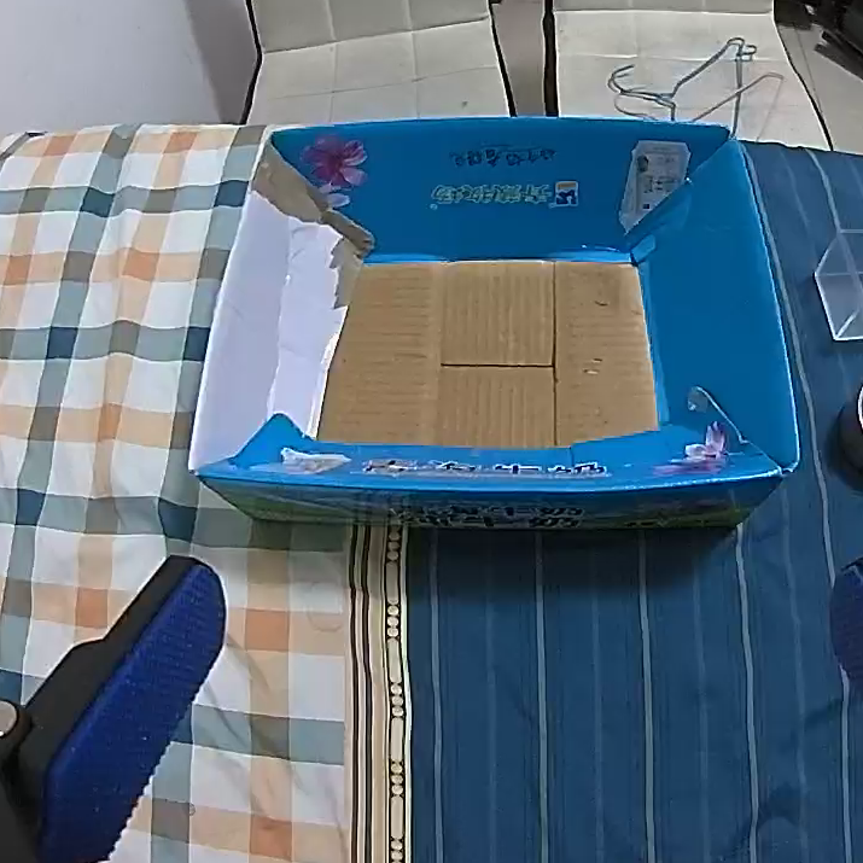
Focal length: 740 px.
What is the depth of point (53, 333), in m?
0.53
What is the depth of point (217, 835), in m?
0.37
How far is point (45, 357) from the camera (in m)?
0.52
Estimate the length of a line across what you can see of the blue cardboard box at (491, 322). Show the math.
Actual size ≈ 34.1 cm
Edges: (213, 322), (781, 322)
Size in the image = 781 - 213 = 568 px
